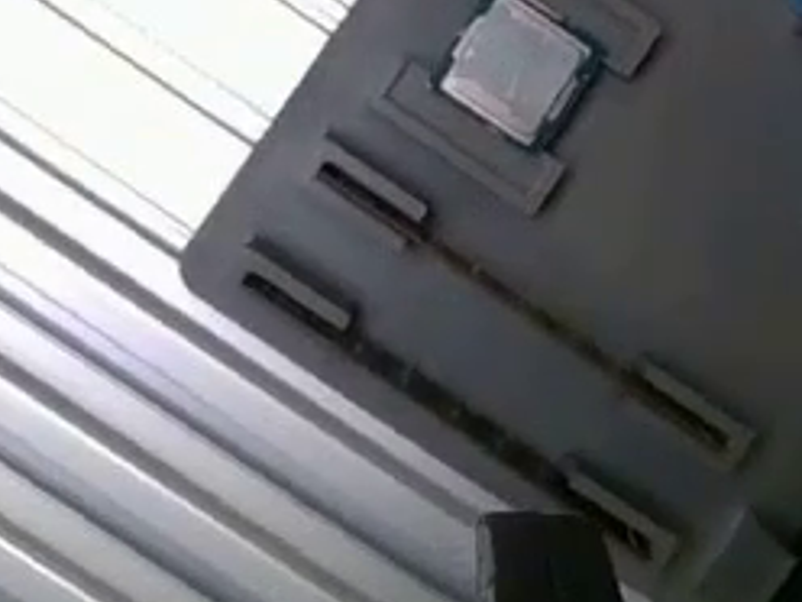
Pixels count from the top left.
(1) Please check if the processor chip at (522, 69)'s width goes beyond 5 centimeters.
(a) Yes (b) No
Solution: (b) No
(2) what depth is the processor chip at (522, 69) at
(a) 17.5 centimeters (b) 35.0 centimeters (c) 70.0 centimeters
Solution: (b) 35.0 centimeters
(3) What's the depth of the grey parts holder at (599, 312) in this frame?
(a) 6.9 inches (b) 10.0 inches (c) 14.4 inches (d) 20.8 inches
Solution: (c) 14.4 inches
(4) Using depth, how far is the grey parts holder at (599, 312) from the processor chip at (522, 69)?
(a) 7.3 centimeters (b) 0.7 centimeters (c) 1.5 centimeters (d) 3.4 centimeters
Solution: (a) 7.3 centimeters
